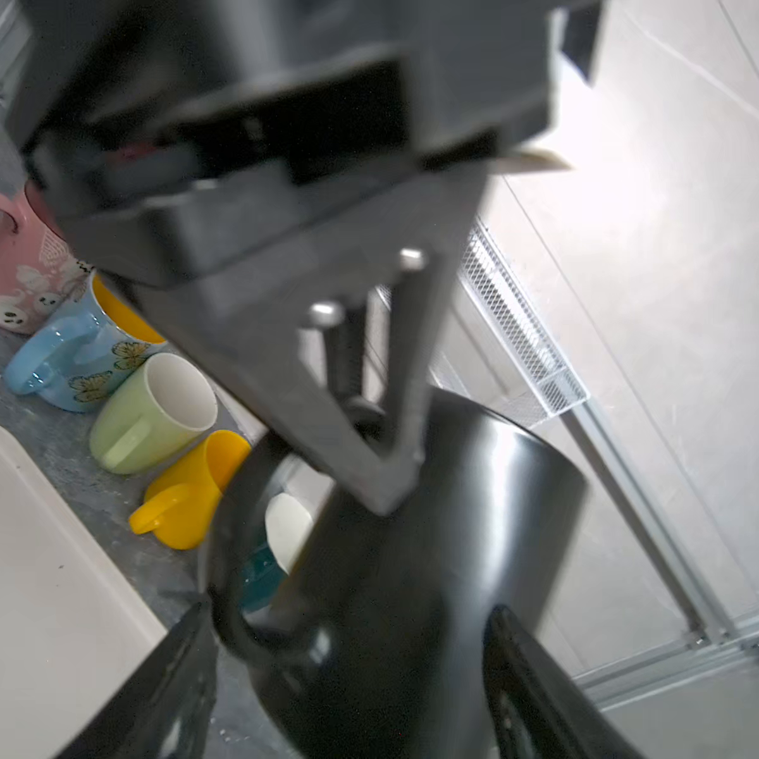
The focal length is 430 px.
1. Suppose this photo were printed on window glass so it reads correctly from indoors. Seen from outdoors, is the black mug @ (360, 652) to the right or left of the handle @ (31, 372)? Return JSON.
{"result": "left"}
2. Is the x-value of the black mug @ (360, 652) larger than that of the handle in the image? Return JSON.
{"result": "yes"}
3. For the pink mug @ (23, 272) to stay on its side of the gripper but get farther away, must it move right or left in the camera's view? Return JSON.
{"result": "left"}
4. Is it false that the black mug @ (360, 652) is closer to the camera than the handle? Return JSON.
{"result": "no"}
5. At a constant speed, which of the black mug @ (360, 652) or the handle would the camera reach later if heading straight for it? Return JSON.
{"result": "the handle"}
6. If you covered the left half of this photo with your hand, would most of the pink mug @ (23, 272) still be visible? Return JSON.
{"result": "no"}
